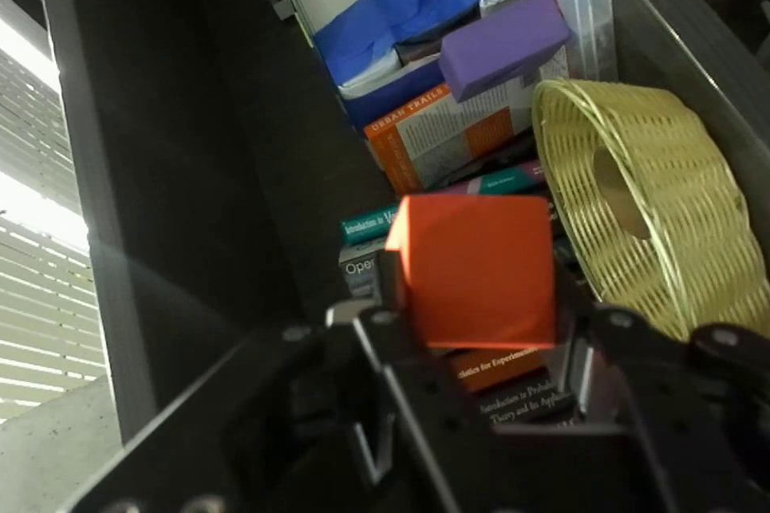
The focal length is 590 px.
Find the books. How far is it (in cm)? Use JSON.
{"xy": [518, 401], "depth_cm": 44.4}
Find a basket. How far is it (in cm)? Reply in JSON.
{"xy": [701, 203], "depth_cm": 30.9}
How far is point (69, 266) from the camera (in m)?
4.588
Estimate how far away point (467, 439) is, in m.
0.083
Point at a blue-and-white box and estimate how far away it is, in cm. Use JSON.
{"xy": [382, 17], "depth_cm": 47.4}
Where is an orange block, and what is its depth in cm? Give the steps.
Pixel: (478, 261)
Endpoints: (470, 195), (470, 349)
Size in the image = 349 − 195 = 154 px
Real size ≈ 3.9 cm
Depth = focal length × real size ÷ size in the image = 590 × 3.9 ÷ 154 = 14.9 cm
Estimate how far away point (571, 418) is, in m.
0.424
